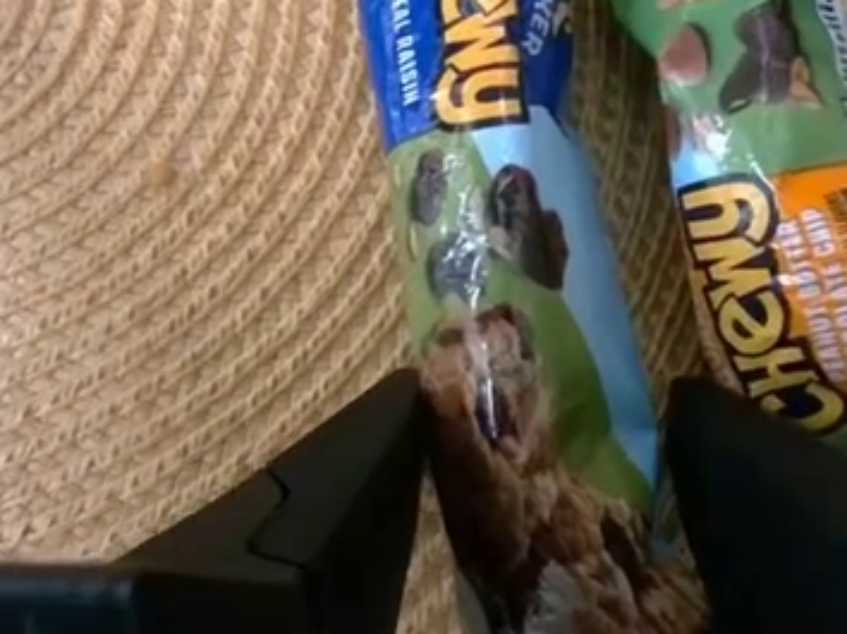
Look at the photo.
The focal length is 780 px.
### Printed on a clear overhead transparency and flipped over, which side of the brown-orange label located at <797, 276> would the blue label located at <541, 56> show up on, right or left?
Right.

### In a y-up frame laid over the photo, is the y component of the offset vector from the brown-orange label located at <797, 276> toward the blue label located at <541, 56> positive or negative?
Positive.

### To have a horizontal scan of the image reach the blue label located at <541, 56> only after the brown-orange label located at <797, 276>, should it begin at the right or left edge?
Right.

